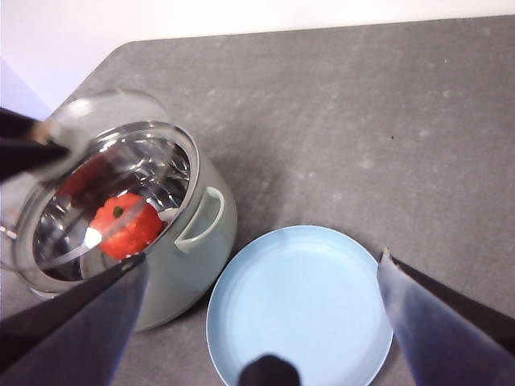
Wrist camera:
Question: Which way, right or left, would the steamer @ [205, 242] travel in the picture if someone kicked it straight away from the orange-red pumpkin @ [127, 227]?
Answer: right

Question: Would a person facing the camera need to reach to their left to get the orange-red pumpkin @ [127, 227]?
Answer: no

